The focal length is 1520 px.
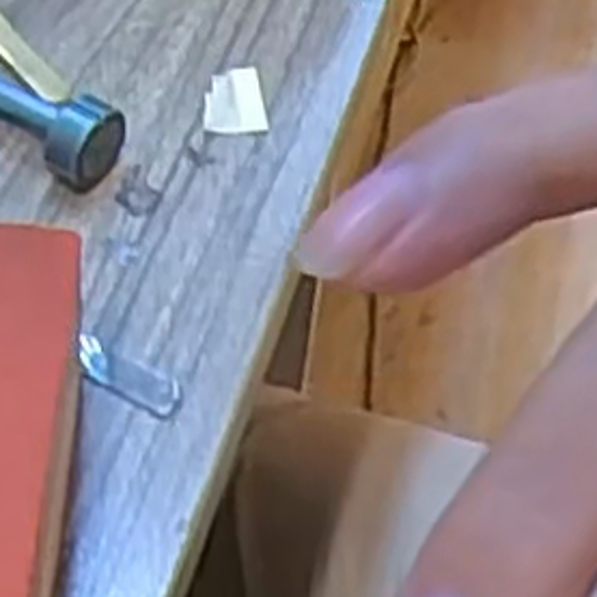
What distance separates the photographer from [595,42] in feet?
5.151

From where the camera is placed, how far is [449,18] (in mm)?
1537

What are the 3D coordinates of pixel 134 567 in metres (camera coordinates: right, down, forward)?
(-0.028, 0.045, 0.260)

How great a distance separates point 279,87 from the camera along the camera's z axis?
0.334 m

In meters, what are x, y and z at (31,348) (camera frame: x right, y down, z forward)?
(-0.041, 0.008, 0.235)

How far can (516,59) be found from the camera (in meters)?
1.544

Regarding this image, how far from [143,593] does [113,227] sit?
0.080m

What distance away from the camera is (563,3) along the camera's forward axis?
1581 millimetres

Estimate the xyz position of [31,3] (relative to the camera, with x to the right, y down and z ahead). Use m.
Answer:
(-0.062, -0.068, 0.346)

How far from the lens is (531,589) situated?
151 millimetres

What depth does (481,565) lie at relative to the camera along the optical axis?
153mm

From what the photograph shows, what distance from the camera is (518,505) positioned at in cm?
15.2

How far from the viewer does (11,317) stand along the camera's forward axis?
0.239 metres

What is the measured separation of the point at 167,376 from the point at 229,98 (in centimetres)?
7.6

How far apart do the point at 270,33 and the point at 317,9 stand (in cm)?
1.6
